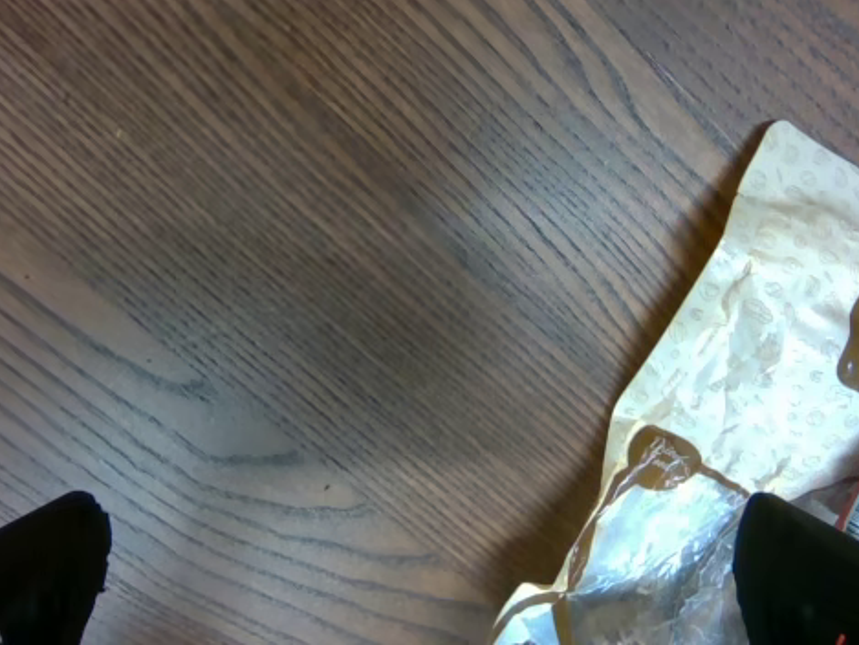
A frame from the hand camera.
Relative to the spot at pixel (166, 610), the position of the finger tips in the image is higher.
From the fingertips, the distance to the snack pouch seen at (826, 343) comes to 0.142 m.
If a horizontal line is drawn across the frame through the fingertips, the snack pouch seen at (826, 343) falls above it.
